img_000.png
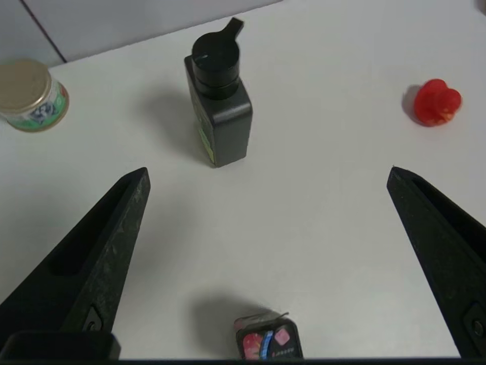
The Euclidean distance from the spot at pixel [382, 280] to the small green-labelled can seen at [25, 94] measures 39.3 centimetres.
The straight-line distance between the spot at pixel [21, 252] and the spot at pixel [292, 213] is 26.5 centimetres.
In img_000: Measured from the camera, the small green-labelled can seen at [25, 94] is 31.2 centimetres away.
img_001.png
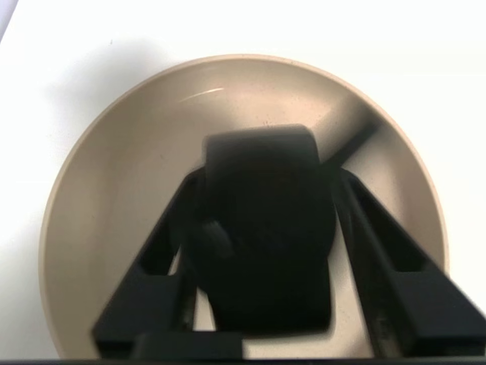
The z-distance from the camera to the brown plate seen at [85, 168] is 19.1 centimetres.
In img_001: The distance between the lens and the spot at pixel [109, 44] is 23.8 centimetres.
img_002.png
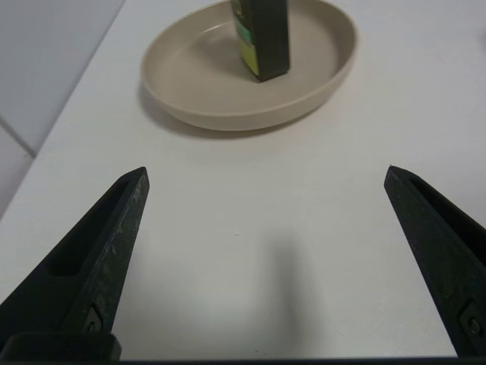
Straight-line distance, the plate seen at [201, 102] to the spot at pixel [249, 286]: 19.1 centimetres.
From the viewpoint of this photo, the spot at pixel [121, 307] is 21.3 centimetres away.
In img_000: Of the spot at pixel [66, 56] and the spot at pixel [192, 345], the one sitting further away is the spot at pixel [66, 56].
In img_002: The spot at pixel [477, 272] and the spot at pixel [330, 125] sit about 21.7 centimetres from each other.
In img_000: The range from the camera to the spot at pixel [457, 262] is 8.3 centimetres.
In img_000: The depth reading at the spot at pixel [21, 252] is 30.6 centimetres.
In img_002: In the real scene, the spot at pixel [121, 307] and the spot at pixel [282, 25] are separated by 25.5 centimetres, point to point.
